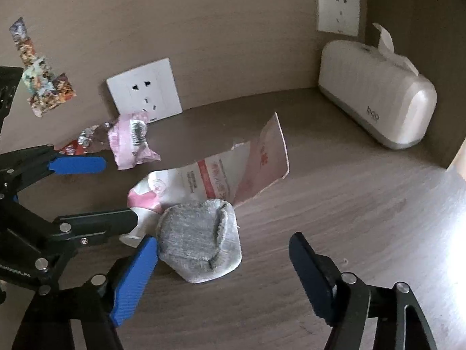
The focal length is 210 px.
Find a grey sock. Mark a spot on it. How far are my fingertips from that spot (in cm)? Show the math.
Where the fingertips would meet: pixel (225, 242), depth ≈ 12.9 cm
Grey sock: pixel (198, 236), depth ≈ 11.4 cm
Ahead = object depth - fingertip depth = 11.4 - 12.9 = -1.5 cm
Right of the fingertips ≈ -1.5 cm
Down from the fingertips ≈ -0.8 cm
Distance = sqrt(ahead^2 + right^2 + down^2) = sqrt((-1.5)^2 + (-1.5)^2 + (-0.8)^2) = 2.3 cm
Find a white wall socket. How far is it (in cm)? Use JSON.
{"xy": [146, 88], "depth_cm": 23.4}
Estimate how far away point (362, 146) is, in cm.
19.8
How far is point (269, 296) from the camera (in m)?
0.120
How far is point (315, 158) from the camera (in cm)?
19.5
